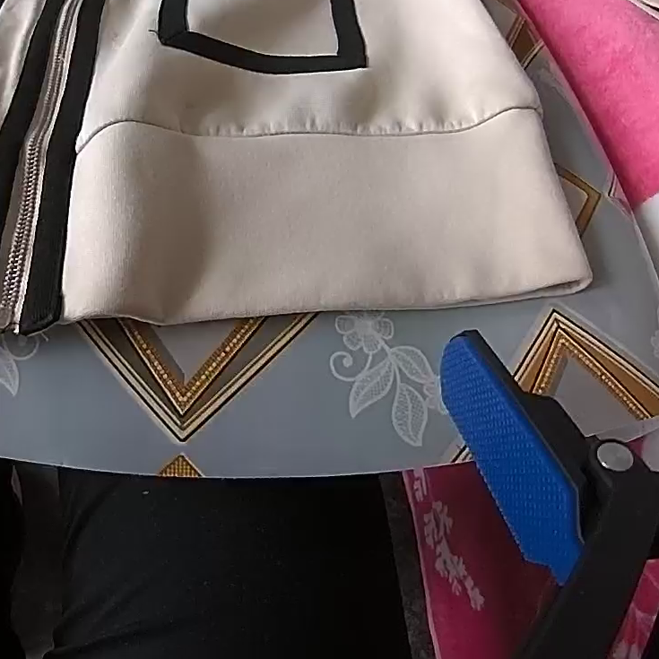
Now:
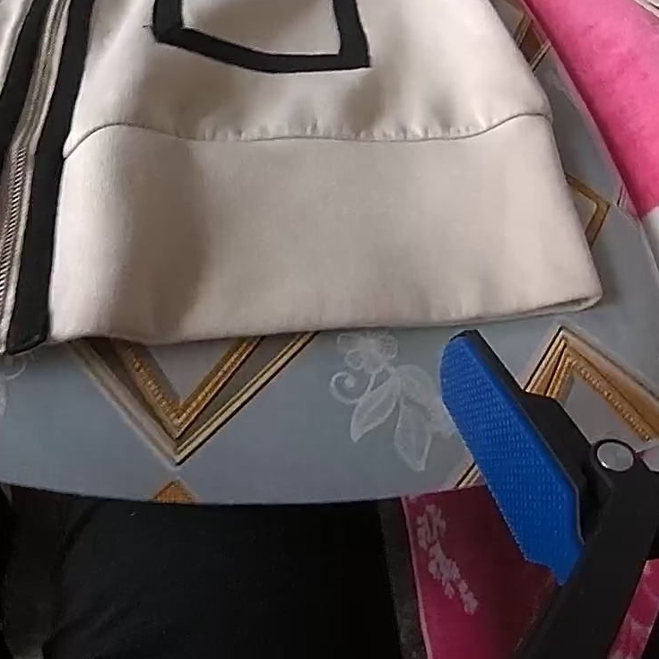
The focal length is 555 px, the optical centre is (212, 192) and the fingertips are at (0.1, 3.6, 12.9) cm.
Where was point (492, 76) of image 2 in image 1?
[485, 73]
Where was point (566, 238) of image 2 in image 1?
[557, 226]
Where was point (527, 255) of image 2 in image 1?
[519, 242]
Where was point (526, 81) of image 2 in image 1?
[518, 77]
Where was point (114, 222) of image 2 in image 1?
[123, 212]
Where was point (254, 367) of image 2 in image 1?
[256, 346]
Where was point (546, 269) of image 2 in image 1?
[538, 255]
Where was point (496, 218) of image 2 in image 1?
[488, 207]
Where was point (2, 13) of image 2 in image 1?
[14, 19]
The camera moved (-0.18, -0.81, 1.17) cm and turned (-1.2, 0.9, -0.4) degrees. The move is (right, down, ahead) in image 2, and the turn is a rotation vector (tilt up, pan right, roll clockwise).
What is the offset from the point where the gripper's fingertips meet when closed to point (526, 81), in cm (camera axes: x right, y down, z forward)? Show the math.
Match in image 1: (518, 77)
Lens distortion: too large to triangulate
Depth ≈ 22.6 cm
Right of the camera ≈ 14.7 cm
Down from the camera ≈ -5.2 cm
From the fingertips = (right, down, depth) - fingertips = (14.7, -5.2, 22.6) - (0.1, 3.6, 12.9) = (14.6, -8.8, 9.7) cm
Would closing now pinch that exact spot? no
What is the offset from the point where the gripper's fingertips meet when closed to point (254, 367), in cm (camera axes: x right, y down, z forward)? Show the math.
Match in image 1: (256, 346)
Lens distortion: small
With the camera's turn undone = (256, 346) rotated by (1.2, -0.9, 0.4) degrees = (246, 334)
Disparity in y = 334 - 367 = -33 px
Pixels from centre = 334 - 192 = 142 px
Depth = (focal length × move down - pixels from centre × move ahead) / disparity = (555 × (-0.81) - 142 × 1.17) / (-33) = (-449.55 - 166.14) / (-33) = -615.69 / (-33) = 18.7 cm
Right of the camera ≈ 1.5 cm
Down from the camera ≈ 6.1 cm
From the fingertips = (right, down, depth) - fingertips = (1.5, 6.1, 18.7) - (0.1, 3.6, 12.9) = (1.4, 2.5, 5.8) cm
Would closing now pinch that exact spot? no
